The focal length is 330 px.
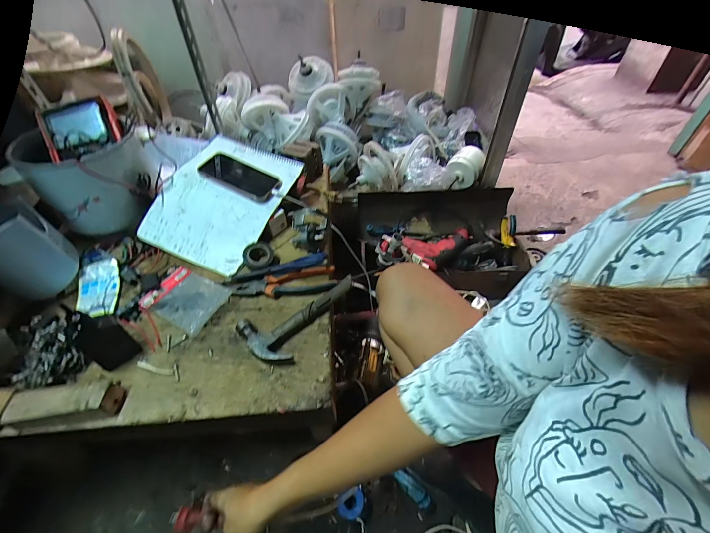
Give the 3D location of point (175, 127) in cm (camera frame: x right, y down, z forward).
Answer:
(-50.2, -38.8, 91.9)

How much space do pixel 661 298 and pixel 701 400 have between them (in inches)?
1.91

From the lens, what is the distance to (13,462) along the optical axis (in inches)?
26.19

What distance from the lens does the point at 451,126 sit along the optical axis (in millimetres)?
1113

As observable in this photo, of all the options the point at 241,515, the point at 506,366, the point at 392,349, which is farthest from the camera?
the point at 392,349

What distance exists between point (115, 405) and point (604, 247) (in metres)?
0.590

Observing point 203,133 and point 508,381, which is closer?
point 508,381

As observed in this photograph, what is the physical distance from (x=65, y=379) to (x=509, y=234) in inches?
40.01

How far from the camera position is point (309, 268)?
61.2 cm

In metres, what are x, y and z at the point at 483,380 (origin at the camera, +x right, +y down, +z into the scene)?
(0.112, 0.100, 0.287)

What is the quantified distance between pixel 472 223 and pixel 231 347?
82.5 cm

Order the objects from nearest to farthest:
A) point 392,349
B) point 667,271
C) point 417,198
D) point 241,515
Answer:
1. point 667,271
2. point 241,515
3. point 392,349
4. point 417,198

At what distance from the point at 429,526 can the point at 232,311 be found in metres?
0.535

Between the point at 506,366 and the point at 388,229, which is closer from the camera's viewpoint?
the point at 506,366

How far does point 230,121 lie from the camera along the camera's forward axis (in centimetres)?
101.9

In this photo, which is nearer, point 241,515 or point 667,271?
point 667,271

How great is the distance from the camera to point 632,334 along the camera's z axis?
0.517 feet

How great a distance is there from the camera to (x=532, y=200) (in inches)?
53.14

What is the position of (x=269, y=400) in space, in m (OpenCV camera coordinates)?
(-0.121, 0.189, 0.465)

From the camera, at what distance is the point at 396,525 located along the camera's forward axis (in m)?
0.608

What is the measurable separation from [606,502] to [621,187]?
1.563 m

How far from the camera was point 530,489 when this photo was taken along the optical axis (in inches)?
8.21

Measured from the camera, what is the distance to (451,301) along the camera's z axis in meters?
0.552
